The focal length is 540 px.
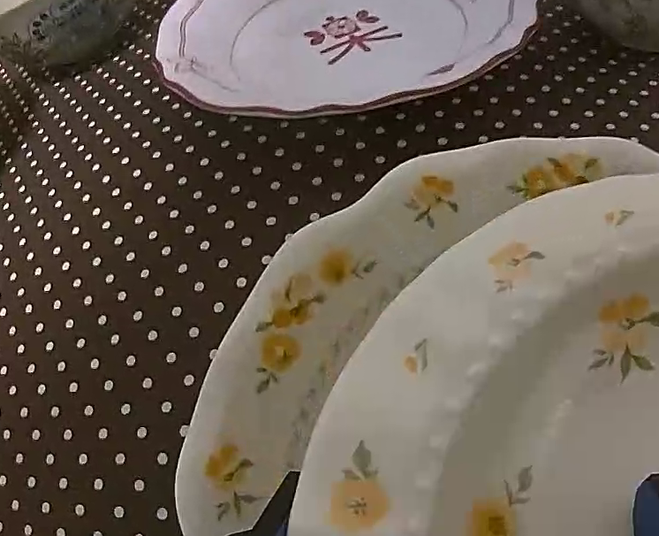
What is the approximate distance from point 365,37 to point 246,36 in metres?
0.06

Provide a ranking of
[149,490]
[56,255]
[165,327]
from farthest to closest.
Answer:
[56,255], [165,327], [149,490]

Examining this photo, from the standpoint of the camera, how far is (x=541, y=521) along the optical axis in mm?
99

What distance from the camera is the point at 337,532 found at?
88mm

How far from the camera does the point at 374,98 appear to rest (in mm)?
177

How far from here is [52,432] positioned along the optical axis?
0.558ft

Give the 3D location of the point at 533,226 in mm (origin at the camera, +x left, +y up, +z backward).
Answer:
(-47, 10, -122)

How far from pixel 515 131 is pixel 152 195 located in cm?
15.0

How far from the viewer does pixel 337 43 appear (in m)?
0.24

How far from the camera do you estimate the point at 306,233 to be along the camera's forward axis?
0.15m

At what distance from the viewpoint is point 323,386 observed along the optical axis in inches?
5.64

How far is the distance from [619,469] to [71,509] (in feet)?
0.54

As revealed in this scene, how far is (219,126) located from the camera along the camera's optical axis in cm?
23.2

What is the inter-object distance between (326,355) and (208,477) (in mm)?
46

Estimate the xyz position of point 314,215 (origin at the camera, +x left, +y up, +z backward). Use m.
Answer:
(0.006, 0.019, -0.197)

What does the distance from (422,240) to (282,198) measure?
0.07 meters

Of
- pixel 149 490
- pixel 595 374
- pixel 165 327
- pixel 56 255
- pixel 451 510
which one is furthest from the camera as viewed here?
pixel 56 255

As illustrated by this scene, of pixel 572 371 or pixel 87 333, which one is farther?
pixel 87 333

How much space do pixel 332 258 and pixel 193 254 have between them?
7.1 centimetres

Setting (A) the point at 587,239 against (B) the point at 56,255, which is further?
(B) the point at 56,255

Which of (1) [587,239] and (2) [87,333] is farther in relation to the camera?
(2) [87,333]

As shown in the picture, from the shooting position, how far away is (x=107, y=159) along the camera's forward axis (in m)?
0.23

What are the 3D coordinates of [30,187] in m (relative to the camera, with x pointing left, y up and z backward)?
(0.151, 0.043, -0.239)
